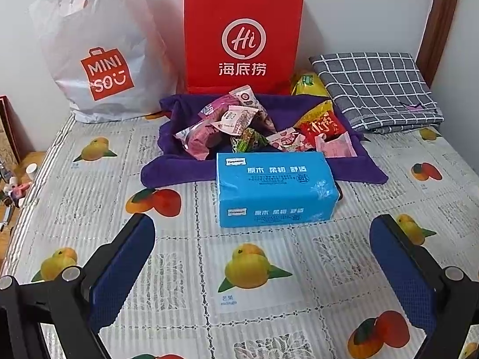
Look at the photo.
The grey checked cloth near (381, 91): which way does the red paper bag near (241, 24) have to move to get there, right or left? right
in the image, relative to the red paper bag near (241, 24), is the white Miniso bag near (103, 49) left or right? left
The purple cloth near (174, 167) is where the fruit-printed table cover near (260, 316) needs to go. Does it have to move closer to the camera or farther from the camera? farther
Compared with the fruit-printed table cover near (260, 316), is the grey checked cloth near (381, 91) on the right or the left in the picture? right
